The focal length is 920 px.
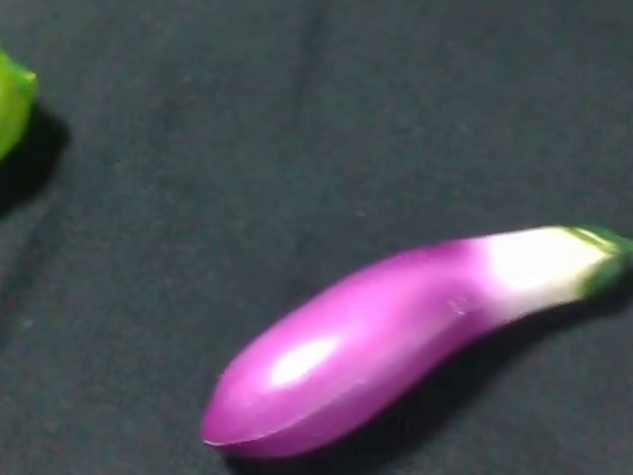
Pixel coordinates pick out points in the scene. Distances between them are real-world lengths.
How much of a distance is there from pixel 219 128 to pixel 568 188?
16.0cm

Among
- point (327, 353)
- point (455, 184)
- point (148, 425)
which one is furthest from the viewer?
point (455, 184)

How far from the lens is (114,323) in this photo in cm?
39.3

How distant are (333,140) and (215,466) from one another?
15.3 cm

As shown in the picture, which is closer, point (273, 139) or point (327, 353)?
point (327, 353)

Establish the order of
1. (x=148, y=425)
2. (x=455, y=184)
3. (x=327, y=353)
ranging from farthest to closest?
(x=455, y=184), (x=148, y=425), (x=327, y=353)

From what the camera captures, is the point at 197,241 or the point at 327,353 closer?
the point at 327,353

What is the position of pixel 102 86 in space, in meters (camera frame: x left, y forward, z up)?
(0.101, 0.430, 0.071)

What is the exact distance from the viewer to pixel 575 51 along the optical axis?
0.447 meters

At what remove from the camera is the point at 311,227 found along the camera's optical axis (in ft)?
1.350

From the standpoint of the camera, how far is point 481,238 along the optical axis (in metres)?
0.389

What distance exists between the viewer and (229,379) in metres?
0.354

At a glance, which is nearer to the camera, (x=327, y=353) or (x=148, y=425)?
(x=327, y=353)

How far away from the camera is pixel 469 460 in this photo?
38.3 cm

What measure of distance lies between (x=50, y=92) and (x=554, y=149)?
0.234 metres

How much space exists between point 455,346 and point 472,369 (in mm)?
31

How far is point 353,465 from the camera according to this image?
1.246ft

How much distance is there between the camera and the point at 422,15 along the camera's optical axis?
45.0 cm

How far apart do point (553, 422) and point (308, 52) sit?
0.650 feet

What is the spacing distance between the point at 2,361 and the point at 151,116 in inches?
5.02

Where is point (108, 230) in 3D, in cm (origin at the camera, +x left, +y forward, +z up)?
(9.2, 40.6, 0.3)

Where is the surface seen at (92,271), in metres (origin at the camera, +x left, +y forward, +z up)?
(0.098, 0.400, -0.015)

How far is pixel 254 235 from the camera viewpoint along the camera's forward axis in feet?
1.342
